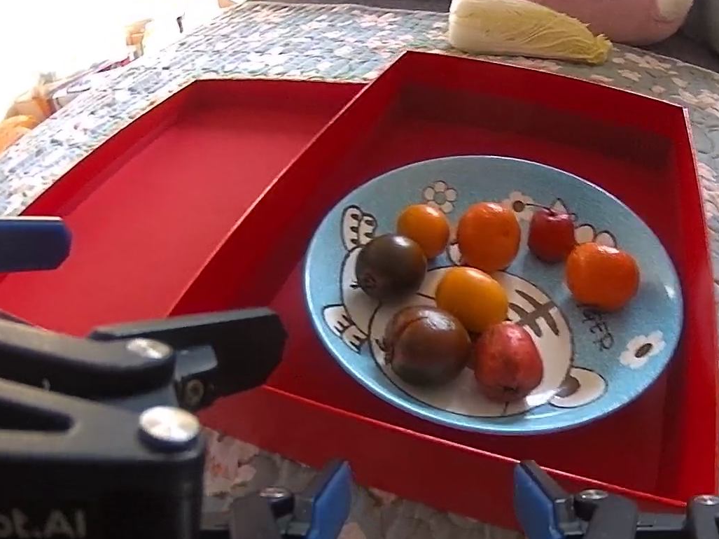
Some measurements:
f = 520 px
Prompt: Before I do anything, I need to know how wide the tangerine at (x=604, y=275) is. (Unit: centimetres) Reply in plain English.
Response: The width across the tangerine at (x=604, y=275) works out to 4.2 cm.

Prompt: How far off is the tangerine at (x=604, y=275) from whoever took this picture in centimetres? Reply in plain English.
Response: From where the picture was taken, the tangerine at (x=604, y=275) is about 26.5 cm away.

